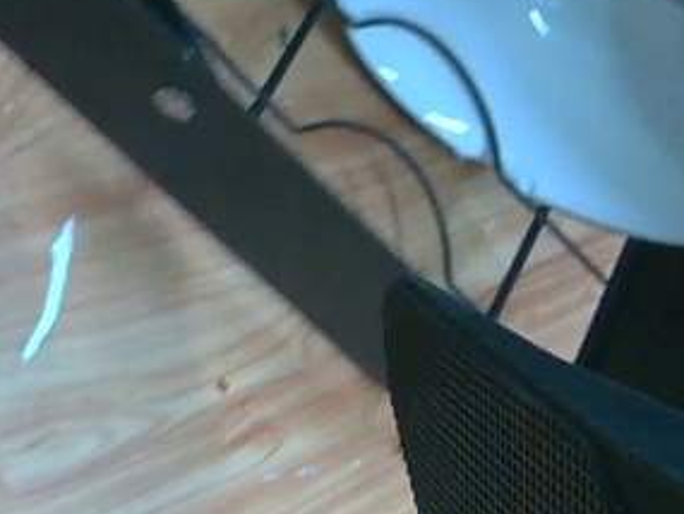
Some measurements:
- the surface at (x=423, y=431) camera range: 139 mm.
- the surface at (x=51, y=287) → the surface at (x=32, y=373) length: 20 mm.
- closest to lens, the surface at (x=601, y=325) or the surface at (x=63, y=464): The surface at (x=63, y=464).
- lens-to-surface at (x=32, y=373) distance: 231 mm.
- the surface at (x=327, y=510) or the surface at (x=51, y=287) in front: The surface at (x=51, y=287).
